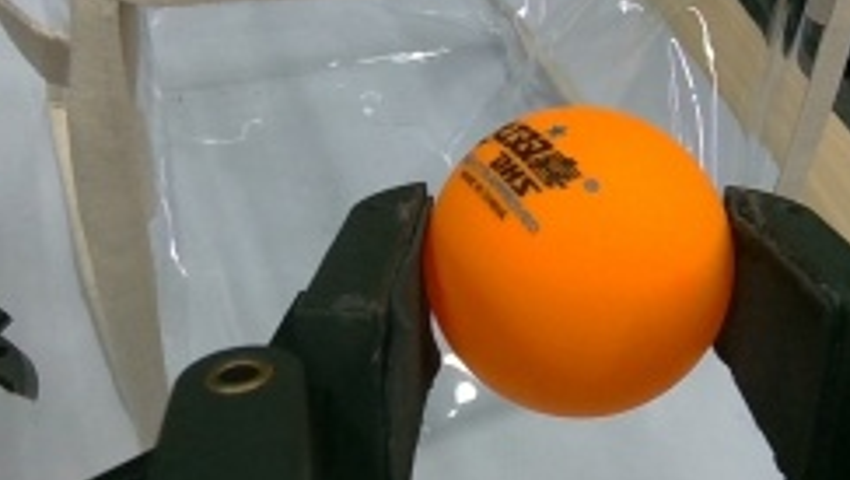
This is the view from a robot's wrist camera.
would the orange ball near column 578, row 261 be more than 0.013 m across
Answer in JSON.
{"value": true}
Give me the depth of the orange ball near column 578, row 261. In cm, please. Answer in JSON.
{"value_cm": 6.9}
